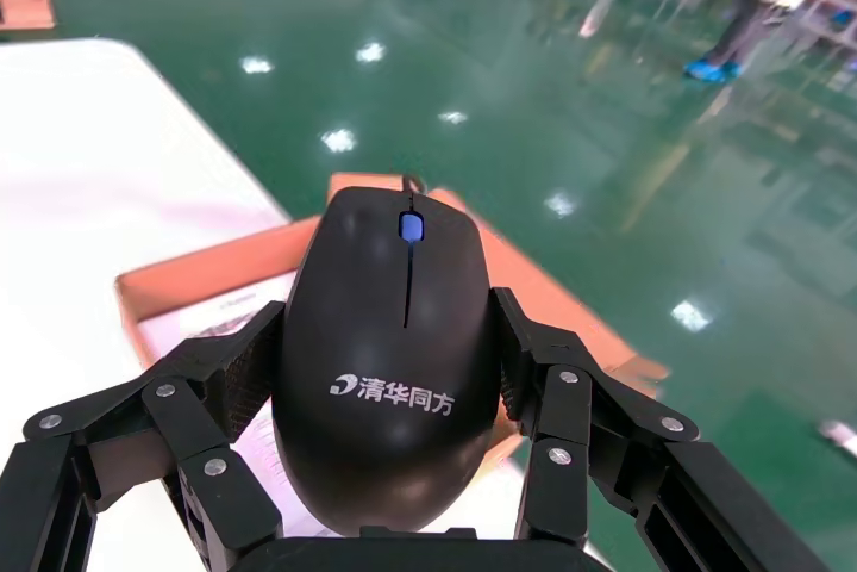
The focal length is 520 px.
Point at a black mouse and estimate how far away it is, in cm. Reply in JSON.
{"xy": [387, 386], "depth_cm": 12.0}
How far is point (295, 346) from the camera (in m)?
0.13
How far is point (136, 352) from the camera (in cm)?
37.8
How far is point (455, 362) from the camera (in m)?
0.13
